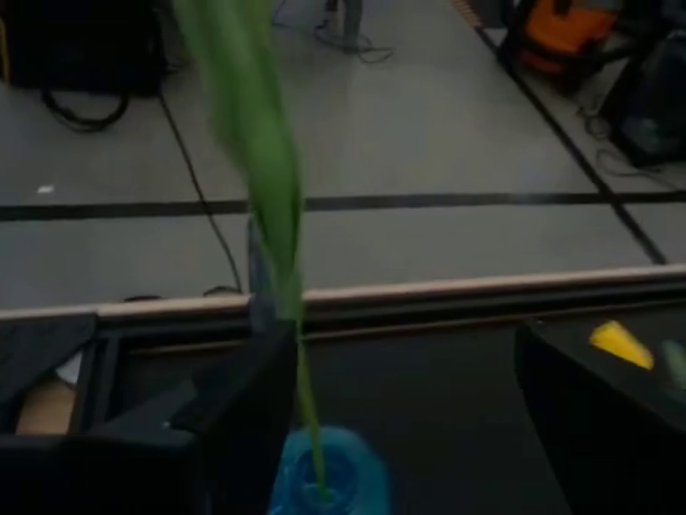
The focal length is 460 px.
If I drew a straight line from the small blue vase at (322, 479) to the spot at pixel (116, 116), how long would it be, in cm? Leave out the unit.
200.6
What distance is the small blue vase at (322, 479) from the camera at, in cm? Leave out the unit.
19.3
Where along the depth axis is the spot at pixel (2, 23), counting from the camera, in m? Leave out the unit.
1.720
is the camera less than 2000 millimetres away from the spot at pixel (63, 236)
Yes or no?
Yes
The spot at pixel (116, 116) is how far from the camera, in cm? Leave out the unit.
187.1
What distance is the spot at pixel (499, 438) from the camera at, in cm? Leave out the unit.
30.7
